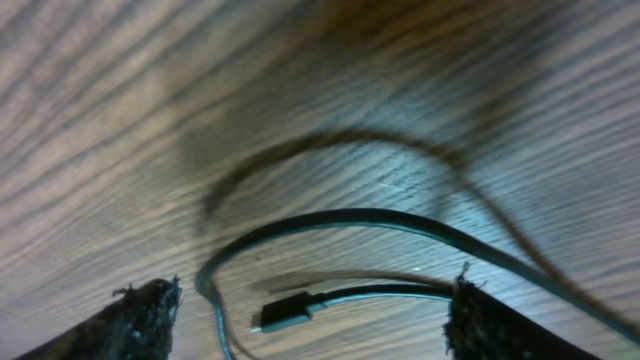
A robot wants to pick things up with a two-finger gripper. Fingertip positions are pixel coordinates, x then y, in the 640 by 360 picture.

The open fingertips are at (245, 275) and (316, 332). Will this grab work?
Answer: Yes

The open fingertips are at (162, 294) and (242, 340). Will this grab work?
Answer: No

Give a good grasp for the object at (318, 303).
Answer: [[256, 270], [323, 336]]

